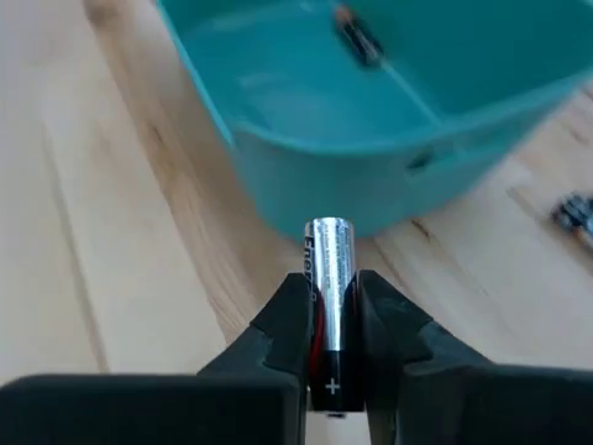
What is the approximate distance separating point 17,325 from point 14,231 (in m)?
0.046

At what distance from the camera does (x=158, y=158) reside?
20.3 centimetres

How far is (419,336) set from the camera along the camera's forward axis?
0.070 m

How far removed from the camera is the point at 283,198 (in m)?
0.139

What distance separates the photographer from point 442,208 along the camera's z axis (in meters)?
0.197

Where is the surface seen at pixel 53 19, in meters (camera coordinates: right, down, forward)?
(-0.164, -0.137, 0.262)

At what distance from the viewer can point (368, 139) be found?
21.3 cm

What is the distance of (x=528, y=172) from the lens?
211 mm

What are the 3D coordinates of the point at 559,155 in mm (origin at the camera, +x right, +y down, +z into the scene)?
(141, -36, 219)

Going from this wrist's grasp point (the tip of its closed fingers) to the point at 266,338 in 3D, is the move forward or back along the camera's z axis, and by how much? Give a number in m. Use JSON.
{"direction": "back", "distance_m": 0.040}

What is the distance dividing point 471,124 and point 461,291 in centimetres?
8.7

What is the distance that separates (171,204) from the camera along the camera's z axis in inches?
7.44

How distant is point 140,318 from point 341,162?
10.6 centimetres

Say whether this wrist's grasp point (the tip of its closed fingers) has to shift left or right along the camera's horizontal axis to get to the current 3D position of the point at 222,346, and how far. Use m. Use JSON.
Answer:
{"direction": "left", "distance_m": 0.035}

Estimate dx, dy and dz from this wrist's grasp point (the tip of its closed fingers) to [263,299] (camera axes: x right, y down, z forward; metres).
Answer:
(-0.020, 0.013, 0.057)

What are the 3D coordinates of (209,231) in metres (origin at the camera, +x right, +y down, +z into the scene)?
(-0.040, 0.004, 0.182)

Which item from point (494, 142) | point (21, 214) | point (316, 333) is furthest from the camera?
point (21, 214)

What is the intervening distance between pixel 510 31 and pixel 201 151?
0.154 meters

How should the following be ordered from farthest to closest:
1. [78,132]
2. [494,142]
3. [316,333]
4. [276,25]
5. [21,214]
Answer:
[276,25], [78,132], [21,214], [494,142], [316,333]

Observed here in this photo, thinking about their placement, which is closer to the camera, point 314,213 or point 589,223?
point 314,213

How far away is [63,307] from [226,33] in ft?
0.623

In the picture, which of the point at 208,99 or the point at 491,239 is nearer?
the point at 208,99

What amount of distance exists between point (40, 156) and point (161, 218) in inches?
3.06

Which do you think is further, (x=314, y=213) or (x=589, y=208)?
(x=589, y=208)

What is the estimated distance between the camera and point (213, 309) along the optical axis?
163mm

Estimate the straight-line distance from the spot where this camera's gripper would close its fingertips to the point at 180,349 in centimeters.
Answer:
7.4

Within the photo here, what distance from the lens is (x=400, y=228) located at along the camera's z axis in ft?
0.620
